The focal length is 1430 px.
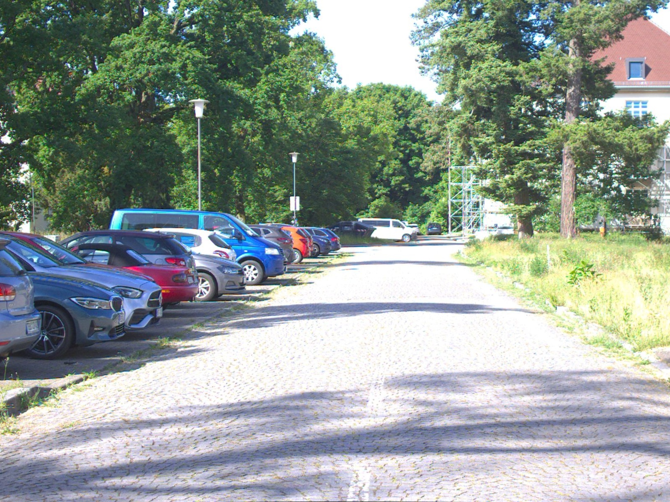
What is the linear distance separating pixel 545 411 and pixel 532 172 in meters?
65.4

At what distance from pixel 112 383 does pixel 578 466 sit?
675 cm

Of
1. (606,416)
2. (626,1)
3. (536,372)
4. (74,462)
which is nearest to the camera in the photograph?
(74,462)

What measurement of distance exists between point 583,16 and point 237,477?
6650cm

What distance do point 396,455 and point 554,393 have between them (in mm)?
4129

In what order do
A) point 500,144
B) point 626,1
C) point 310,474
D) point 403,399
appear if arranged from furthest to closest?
point 500,144
point 626,1
point 403,399
point 310,474

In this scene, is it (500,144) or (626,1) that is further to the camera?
(500,144)

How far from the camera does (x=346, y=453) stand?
9679mm

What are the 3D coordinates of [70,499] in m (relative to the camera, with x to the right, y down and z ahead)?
(-1.55, 1.45, 8.39)

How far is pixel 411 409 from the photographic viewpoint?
39.4 feet

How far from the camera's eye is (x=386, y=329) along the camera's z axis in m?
20.9

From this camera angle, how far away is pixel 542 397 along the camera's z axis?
42.4 ft

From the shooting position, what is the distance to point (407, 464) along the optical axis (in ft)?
30.1

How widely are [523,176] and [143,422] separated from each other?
66.6 meters

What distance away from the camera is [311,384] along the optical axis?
550 inches

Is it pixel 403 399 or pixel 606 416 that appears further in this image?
pixel 403 399

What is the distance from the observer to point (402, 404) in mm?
12294

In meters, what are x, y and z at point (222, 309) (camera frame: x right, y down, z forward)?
(-2.13, 1.10, 27.27)

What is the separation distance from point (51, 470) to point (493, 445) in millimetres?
3034

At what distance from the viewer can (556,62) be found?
73.8 metres

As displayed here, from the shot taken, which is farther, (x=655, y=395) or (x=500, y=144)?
(x=500, y=144)

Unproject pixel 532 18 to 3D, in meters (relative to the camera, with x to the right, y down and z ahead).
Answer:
(10.58, -12.37, 76.68)

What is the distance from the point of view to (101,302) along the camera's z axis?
16.7 m
